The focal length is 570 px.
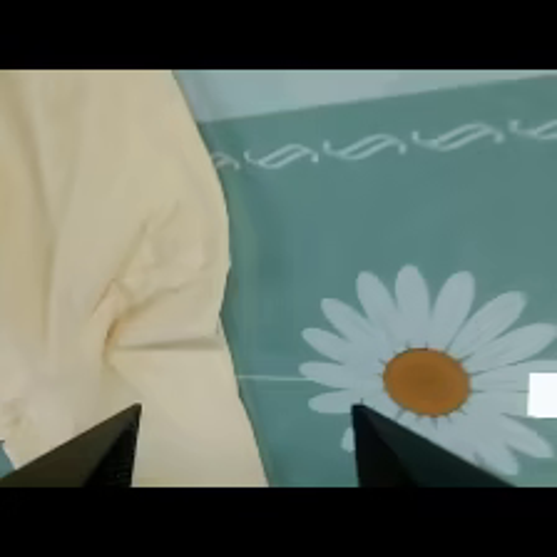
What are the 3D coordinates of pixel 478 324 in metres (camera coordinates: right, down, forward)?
(0.104, 0.006, 0.249)

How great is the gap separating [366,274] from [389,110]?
70 mm

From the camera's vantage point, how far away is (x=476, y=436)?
0.27 metres

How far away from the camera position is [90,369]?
0.34 metres

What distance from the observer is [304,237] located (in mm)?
259

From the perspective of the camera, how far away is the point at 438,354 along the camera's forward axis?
0.26 m

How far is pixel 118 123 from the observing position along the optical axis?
263mm

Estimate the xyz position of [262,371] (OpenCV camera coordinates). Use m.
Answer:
(0.011, 0.032, 0.299)

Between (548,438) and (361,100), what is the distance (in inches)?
6.79

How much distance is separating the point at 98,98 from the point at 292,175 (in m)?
0.10

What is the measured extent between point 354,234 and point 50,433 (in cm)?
23.7

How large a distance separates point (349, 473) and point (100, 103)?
22.7 centimetres

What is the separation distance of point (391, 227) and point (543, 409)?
0.352ft

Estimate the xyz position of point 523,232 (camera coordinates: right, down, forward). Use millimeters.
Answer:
(112, -31, 228)

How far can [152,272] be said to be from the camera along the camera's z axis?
0.29m

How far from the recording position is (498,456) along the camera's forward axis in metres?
0.27

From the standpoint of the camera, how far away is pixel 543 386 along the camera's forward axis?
252mm

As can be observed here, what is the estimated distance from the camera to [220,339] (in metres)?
0.30
